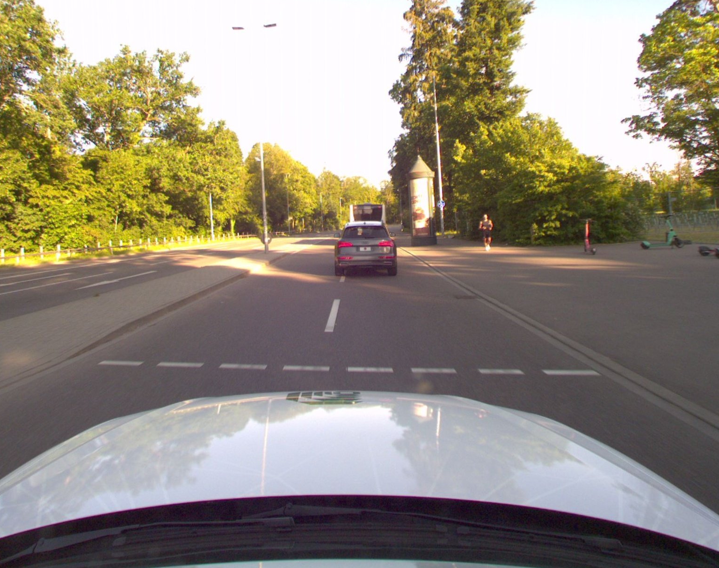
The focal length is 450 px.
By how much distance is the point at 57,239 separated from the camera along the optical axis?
32.2 metres

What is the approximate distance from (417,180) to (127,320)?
883 inches

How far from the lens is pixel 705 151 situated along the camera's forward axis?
4353cm

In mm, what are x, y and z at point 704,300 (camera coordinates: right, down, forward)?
(5672, 206, 8267)

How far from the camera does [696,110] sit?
38.0m

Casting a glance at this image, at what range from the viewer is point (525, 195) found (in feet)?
72.4

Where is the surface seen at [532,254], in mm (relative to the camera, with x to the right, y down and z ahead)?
(6437, -1168, 17909)

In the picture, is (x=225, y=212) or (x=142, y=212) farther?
(x=225, y=212)

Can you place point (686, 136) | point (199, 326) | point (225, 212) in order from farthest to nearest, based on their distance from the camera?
point (225, 212) > point (686, 136) > point (199, 326)

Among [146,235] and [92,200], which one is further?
[146,235]

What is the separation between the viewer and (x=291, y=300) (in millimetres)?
9726

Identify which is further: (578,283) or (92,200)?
(92,200)

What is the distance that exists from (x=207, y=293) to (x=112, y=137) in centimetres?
4787

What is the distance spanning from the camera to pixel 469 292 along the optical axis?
35.3 ft

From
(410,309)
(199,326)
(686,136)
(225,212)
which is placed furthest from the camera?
(225,212)

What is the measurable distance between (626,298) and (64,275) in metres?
17.9

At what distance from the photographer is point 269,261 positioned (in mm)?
18850

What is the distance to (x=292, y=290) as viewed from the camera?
11.2m

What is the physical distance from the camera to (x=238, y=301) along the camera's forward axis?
9496mm

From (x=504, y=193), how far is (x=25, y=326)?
21.1 metres

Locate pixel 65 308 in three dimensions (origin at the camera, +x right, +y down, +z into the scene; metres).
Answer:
(-5.71, 0.47, 8.42)

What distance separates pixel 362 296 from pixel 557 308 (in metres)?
3.83

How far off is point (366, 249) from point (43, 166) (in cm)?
3493
